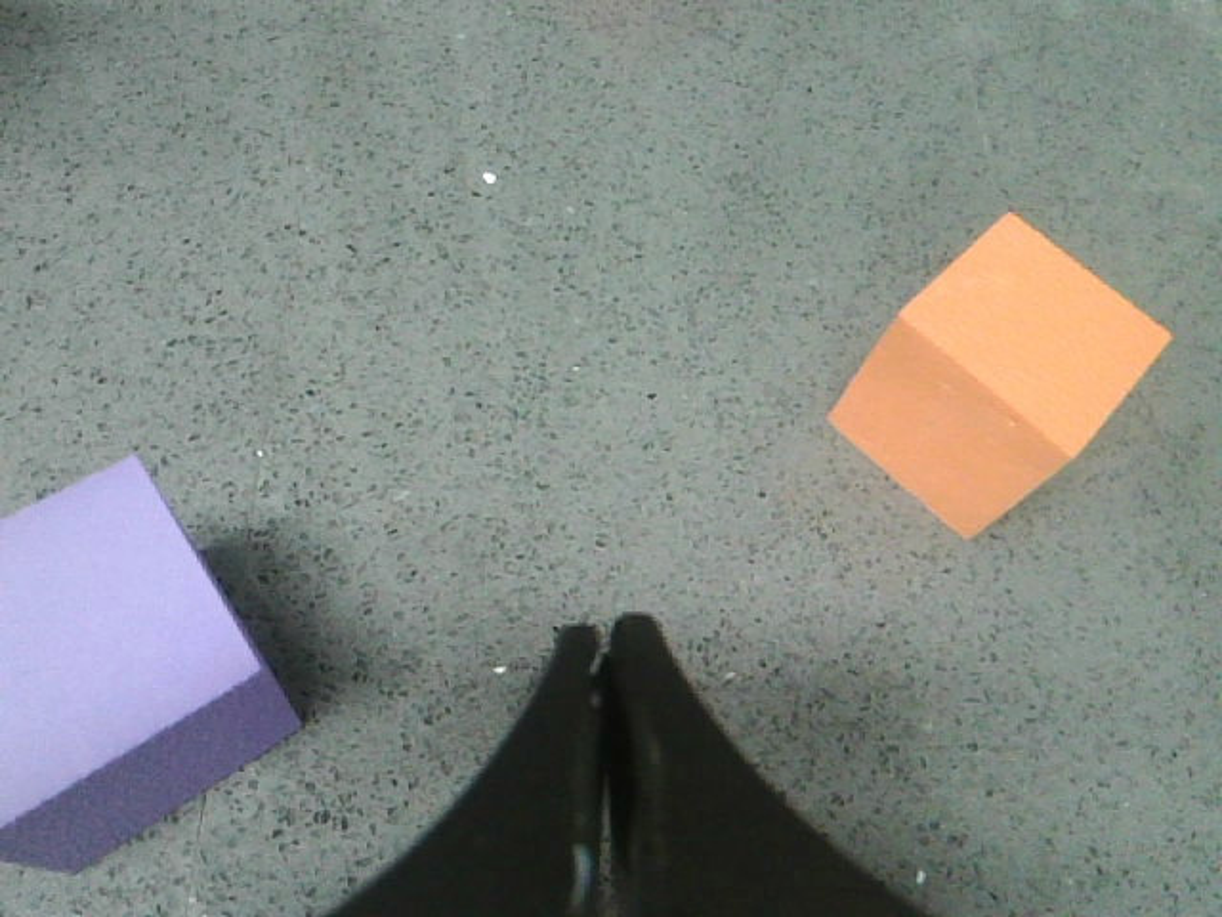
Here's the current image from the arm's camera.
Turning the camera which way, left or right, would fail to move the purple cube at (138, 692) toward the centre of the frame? Right.
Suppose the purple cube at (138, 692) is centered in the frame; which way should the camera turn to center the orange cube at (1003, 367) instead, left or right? Right.
